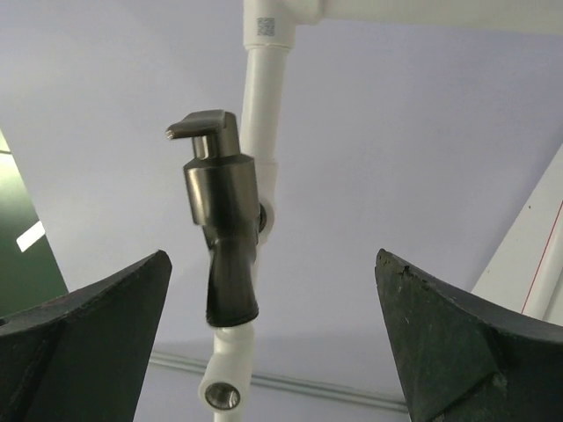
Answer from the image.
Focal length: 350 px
Measured along the approach axis, the fingertips are short of the dark grey faucet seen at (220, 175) by 2.5cm.
The dark grey faucet is positioned to the gripper's left.
